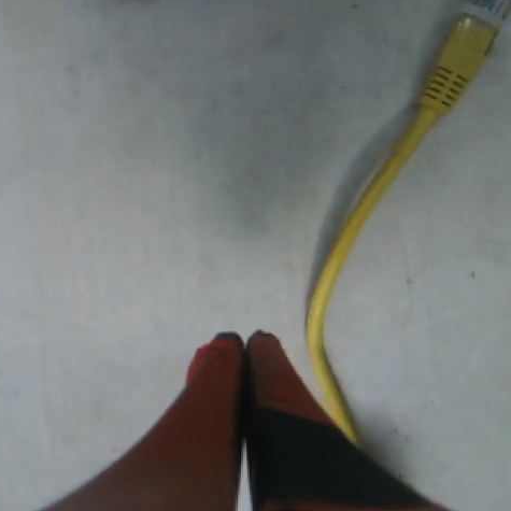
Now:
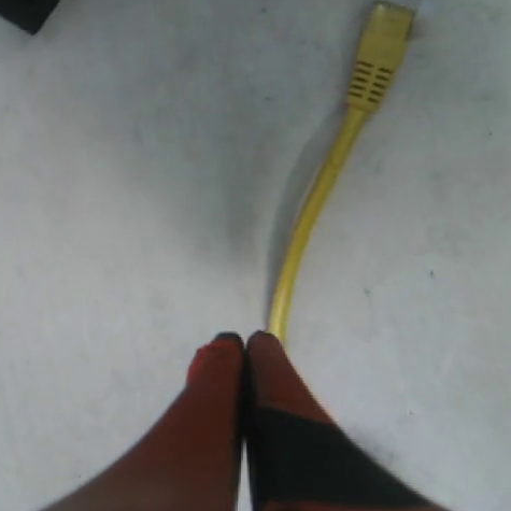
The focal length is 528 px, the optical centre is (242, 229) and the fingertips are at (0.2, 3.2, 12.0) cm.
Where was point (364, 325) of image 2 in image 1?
[401, 312]
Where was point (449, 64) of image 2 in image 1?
out of view
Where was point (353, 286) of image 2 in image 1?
[397, 274]
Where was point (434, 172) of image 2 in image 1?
[490, 180]
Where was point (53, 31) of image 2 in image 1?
out of view
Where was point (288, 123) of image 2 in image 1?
[359, 113]
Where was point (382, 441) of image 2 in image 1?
[400, 426]
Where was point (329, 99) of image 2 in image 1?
[402, 97]
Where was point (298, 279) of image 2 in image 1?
[345, 266]
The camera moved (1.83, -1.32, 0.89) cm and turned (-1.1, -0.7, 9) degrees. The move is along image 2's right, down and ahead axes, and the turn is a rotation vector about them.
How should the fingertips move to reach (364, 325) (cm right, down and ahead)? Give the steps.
In image 1: (401, 312)
Lens distortion: small
With the camera's turn undone = (401, 312) rotated by (1.1, 0.7, -9) degrees = (418, 276)
Parallax in x = 418 - 364 = 54 px
Pixels from centre = 418 - 242 = 176 px
Depth = (focal length * move right - pixels from centre * move ahead) / parallax = (528 * 1.83 - 176 * 0.89) / 54 = (966.24 - 156.64) / 54 = 809.6 / 54 = 15.0 cm
Right of the camera = (x - centre x) * depth / focal length = (364 - 242) * 15.0 / 528 = 3.5 cm
Down from the camera = (y - centre y) * depth / focal length = (325 - 229) * 15.0 / 528 = 2.7 cm
From the fingertips = (right, down, depth) - fingertips = (3.5, 2.7, 15.0) - (0.2, 3.2, 12.0) = (3.3, -0.5, 3.0) cm
Between the fingers? no
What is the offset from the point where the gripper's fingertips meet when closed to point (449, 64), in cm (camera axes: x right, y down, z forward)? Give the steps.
In image 1: out of view, so can't triangulate
Depth: about 14.4 cm
Right of the camera = (x - centre x) * depth / focal length = (449 - 242) * 14.4 / 528 = 5.6 cm
Down from the camera = (y - centre y) * depth / focal length = (64 - 229) * 14.4 / 528 = -4.5 cm
From the fingertips = (right, down, depth) - fingertips = (5.6, -4.5, 14.4) - (0.2, 3.2, 12.0) = (5.4, -7.7, 2.4) cm
Between the fingers? no
